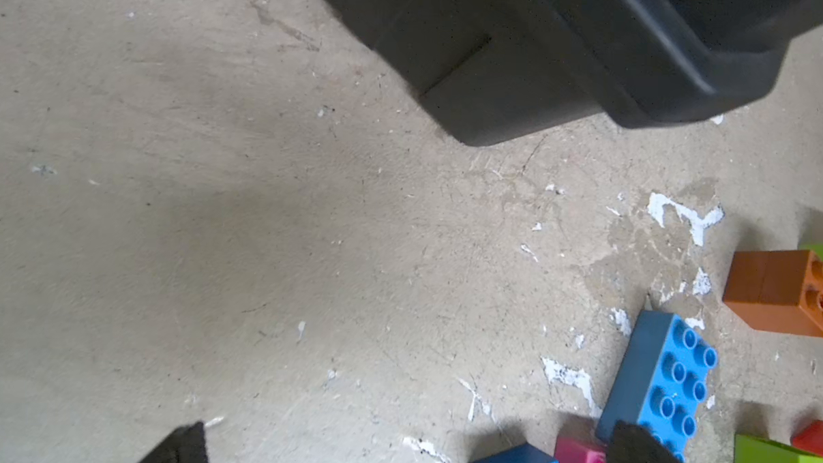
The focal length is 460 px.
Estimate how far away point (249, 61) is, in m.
0.172
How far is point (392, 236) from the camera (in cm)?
18.6
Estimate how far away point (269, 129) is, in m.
0.172
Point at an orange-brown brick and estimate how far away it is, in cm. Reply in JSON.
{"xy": [783, 290], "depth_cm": 23.7}
